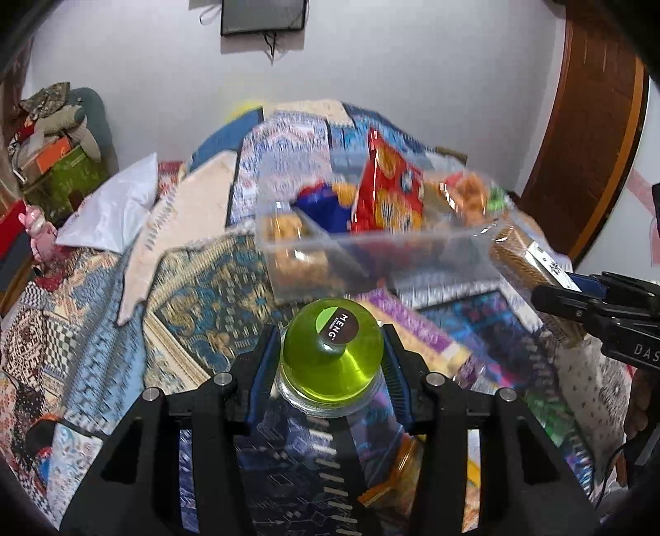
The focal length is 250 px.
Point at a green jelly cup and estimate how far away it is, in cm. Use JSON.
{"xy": [330, 355], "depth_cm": 9.4}
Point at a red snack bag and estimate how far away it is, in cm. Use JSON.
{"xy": [390, 194], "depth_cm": 20.4}
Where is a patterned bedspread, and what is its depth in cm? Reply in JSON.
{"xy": [198, 289], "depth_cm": 21.8}
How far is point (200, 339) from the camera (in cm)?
18.2
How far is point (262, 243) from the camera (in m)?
0.16
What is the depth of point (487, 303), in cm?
22.2
